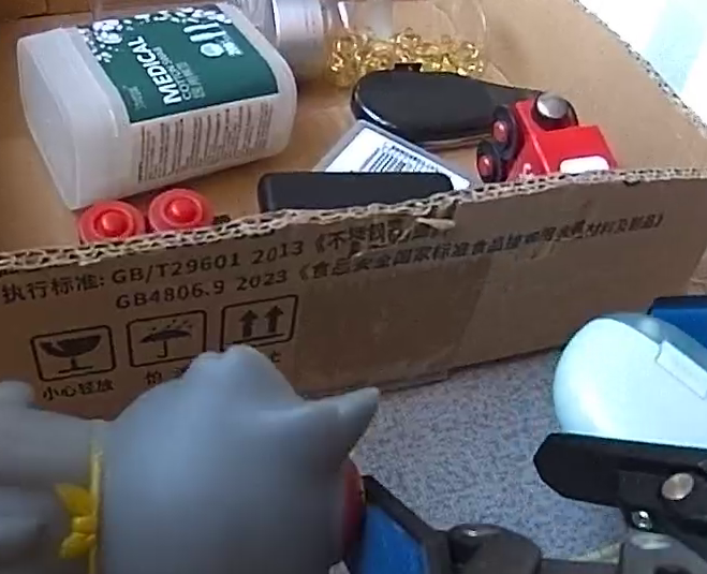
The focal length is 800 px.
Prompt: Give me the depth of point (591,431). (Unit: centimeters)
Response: The depth is 19.0 cm.

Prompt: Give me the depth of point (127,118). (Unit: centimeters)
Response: The depth is 23.5 cm.

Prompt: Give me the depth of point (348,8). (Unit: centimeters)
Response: The depth is 31.2 cm.

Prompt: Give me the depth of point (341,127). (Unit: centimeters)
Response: The depth is 30.9 cm.

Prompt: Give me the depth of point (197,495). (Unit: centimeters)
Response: The depth is 11.4 cm.

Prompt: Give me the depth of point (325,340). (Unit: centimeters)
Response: The depth is 21.9 cm.

